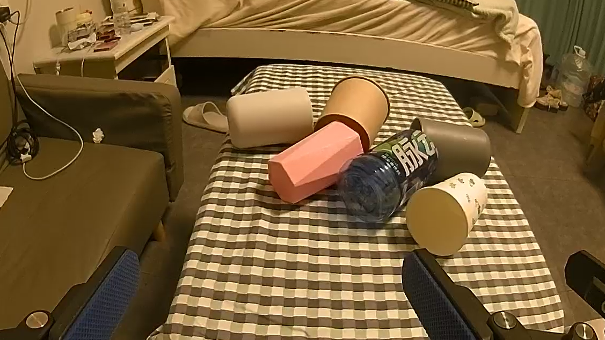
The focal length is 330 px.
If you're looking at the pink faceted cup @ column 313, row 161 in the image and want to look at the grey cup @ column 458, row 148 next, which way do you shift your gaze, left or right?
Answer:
right
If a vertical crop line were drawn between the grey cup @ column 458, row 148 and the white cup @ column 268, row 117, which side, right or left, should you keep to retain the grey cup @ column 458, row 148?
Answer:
right
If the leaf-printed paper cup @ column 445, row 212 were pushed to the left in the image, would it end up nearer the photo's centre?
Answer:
yes
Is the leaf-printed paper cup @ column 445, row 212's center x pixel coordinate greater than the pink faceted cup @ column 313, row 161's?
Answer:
yes
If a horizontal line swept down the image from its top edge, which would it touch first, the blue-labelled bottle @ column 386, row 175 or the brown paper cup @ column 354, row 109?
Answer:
the brown paper cup
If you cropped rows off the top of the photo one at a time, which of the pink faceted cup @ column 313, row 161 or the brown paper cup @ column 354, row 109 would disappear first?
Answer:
the brown paper cup
